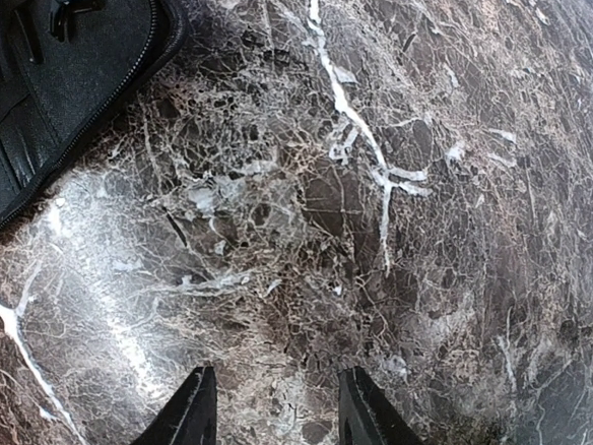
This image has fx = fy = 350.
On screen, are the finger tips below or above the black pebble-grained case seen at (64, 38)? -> below
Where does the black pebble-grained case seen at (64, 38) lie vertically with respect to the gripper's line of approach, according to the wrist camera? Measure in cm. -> 10.4 cm up
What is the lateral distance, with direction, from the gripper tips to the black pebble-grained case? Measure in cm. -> 10.6 cm left
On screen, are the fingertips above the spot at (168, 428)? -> yes
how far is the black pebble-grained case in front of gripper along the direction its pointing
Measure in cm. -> 9.6 cm
